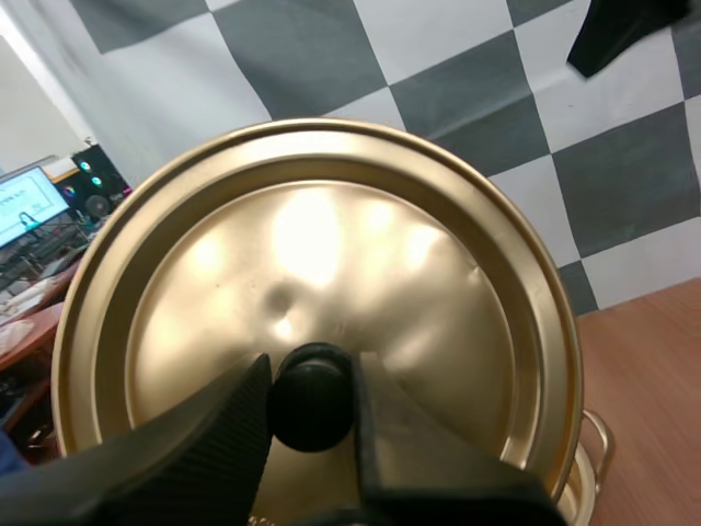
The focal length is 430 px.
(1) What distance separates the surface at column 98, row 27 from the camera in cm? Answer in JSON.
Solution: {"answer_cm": 50.2}
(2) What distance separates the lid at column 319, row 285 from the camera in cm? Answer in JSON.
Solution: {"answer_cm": 15.1}
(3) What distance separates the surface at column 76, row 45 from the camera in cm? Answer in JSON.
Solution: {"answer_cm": 51.1}
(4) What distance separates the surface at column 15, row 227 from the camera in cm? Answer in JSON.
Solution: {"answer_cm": 324.3}
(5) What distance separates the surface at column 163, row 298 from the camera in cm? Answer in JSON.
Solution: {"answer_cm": 15.3}
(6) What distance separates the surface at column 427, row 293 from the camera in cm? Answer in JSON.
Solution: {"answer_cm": 15.2}
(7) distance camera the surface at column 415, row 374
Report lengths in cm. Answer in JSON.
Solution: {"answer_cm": 14.8}
